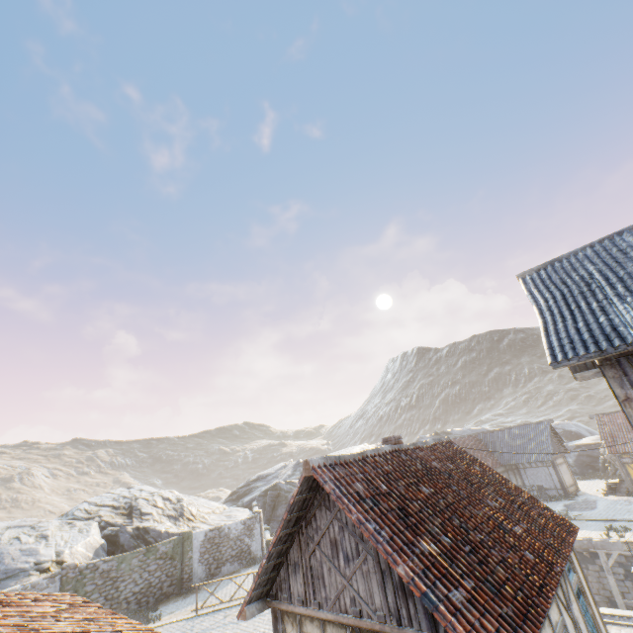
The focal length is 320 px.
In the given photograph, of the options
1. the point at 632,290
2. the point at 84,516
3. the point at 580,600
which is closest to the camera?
the point at 632,290

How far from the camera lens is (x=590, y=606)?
7672mm

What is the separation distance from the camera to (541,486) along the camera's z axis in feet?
90.4

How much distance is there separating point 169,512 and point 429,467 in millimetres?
27979

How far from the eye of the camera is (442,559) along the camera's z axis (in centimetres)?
581

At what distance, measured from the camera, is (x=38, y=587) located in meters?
15.6

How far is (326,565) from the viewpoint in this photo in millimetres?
6914

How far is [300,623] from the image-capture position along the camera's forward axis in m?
7.37

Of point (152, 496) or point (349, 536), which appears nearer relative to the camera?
point (349, 536)

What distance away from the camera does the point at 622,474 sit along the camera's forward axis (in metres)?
24.1

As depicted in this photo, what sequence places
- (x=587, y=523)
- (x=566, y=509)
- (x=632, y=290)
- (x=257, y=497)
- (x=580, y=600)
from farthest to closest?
(x=257, y=497) → (x=566, y=509) → (x=587, y=523) → (x=580, y=600) → (x=632, y=290)

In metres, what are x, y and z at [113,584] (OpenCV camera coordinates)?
(-11.32, 14.90, 17.62)

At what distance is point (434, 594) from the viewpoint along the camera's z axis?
4961 mm

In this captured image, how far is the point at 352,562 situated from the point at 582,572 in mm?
6625

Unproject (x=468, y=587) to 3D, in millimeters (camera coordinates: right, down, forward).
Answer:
(2567, 4574, 5352)

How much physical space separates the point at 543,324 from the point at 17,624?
13.0 metres

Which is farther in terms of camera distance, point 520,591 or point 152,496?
point 152,496

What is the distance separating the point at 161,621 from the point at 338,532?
53.4 feet

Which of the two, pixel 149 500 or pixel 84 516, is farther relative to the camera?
pixel 149 500

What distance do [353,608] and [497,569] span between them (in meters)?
2.92

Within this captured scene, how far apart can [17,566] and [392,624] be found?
70.4 ft

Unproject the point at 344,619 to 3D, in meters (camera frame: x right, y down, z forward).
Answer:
(0.56, 6.06, 6.33)

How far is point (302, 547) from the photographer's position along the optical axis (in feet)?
24.5
